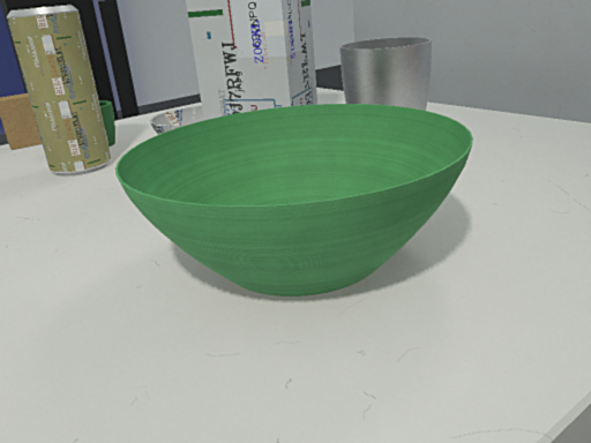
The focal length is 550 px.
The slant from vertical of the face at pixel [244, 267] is 37 deg.
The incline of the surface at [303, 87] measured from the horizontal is 90 deg.
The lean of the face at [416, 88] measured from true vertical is 5 deg.
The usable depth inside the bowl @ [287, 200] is 5.7 centimeters.
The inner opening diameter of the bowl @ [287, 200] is 16.8 centimeters.
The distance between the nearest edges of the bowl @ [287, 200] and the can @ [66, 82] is 17.2 centimeters.
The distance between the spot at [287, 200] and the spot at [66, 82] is 22.7 centimeters.
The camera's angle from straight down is 67 deg.
